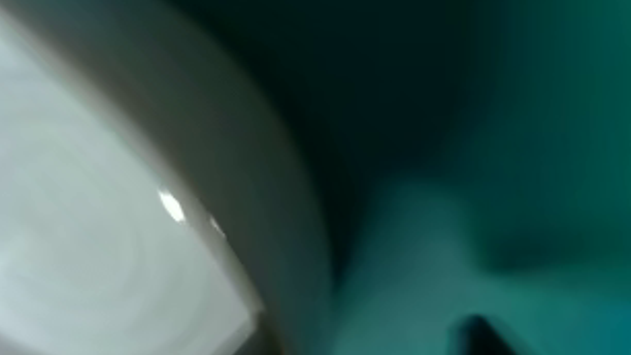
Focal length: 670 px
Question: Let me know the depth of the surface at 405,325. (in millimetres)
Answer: 119 mm

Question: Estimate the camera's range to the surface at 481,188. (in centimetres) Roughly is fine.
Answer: 10 cm

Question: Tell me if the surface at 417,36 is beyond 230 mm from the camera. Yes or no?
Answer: No

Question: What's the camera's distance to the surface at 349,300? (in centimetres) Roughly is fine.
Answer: 12 cm

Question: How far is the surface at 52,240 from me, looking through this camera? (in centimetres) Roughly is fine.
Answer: 12 cm

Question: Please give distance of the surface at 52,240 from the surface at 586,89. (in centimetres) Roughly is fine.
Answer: 9 cm

